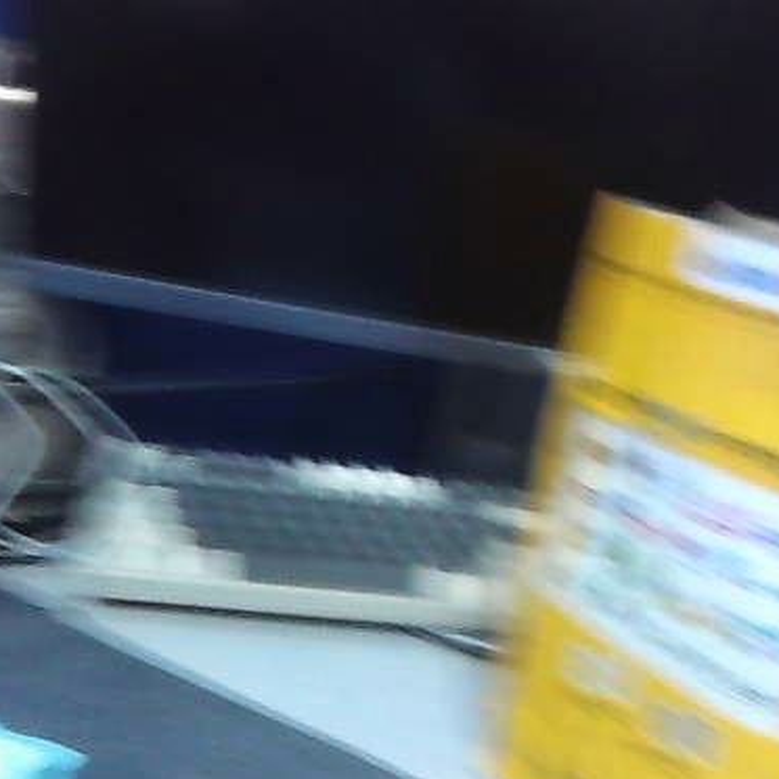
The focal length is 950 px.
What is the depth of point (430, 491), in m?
0.653
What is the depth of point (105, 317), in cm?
58.4
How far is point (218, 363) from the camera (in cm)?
63.3
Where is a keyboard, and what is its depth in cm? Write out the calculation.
Location: (193, 528)
Edge pixels: (75, 517), (513, 556)
Span in pixels = sqrt((513 - 75)^2 + (556 - 517)^2) = 440 px
Actual span: about 27.0 cm
Distance = focal length * actual span / span in pixels = 950 * 27.0 / 440 = 58.3 cm
